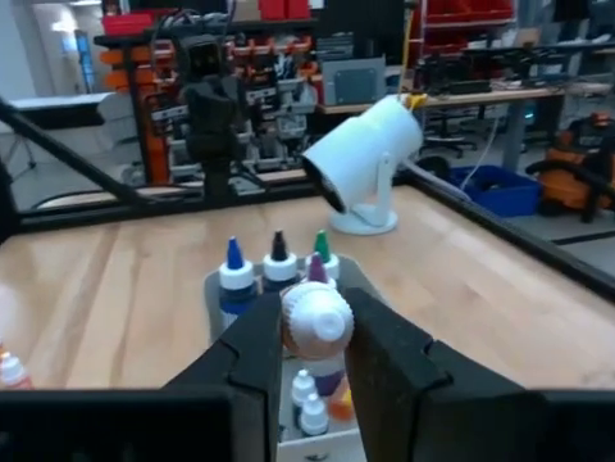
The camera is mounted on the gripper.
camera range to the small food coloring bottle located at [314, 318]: 0.3 feet
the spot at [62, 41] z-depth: 12.8 feet
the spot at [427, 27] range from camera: 12.2 feet
